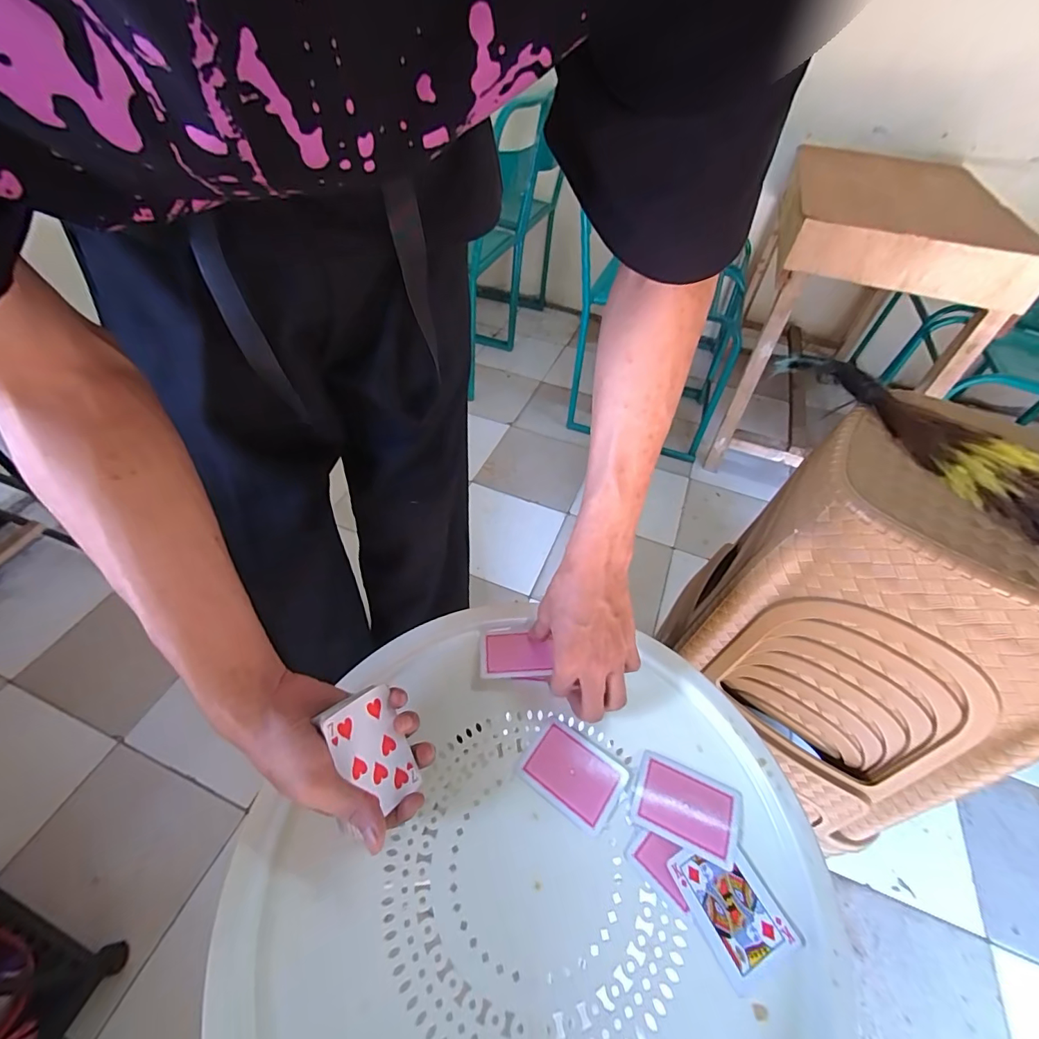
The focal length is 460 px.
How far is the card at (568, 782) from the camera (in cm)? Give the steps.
Endpoints: (534, 746), (613, 805)
Actual size: about 8.9 cm
Apparent size = sqrt((613 - 534)^2 + (805 - 746)^2) = 99 px
Depth = focal length * actual size / apparent size = 460 * 8.9 / 99 = 41.4 cm
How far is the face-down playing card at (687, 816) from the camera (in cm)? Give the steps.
Endpoints: (638, 785), (737, 831)
Actual size: about 9.4 cm
Apparent size = sqrt((737 - 638)^2 + (831 - 785)^2) = 109 px
Depth = focal length * actual size / apparent size = 460 * 9.4 / 109 = 39.7 cm
